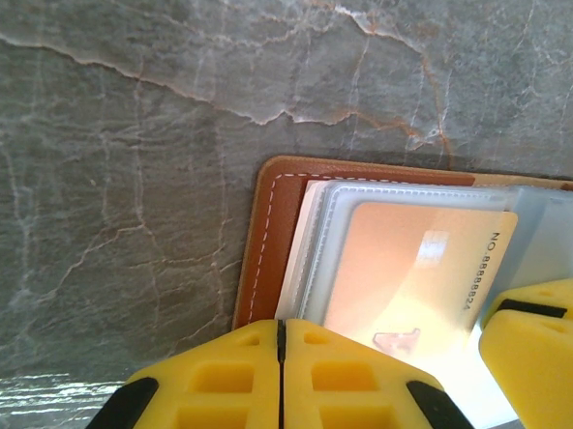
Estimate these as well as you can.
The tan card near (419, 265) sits 1.6 inches from the gripper's fingertips.
